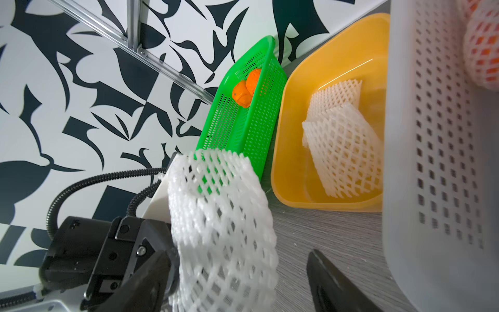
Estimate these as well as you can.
What translation, sideways and vertical only, points the jaws at the yellow plastic tub near (352, 56) (centimeters)? Digits only. Count left and down as positive.
Answer: -17.5, -9.8
How far the fingers are from the white perforated plastic basket near (440, 194) (centimeters)? Digits only.
Answer: 14.2
Please report the distance between the lens and the yellow plastic tub near (352, 56). I need it in centimeters. Digits only.
Answer: 27.6
